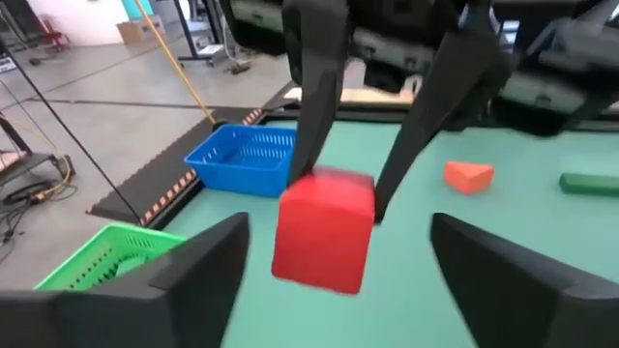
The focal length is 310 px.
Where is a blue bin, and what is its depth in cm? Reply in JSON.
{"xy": [246, 174], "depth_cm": 43.1}
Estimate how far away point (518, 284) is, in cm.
6.8
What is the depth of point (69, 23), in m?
5.061
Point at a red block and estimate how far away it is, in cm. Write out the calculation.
Location: (325, 222)
Edge pixels: (279, 221), (369, 236)
Apparent size = √((369 - 279)² + (236 - 221)²) = 91 px
Real size ≈ 3.4 cm
Depth = focal length × real size / apparent size = 310 × 3.4 / 91 = 11.6 cm
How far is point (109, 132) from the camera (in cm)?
293.0
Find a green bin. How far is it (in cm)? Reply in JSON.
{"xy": [126, 243], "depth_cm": 36.3}
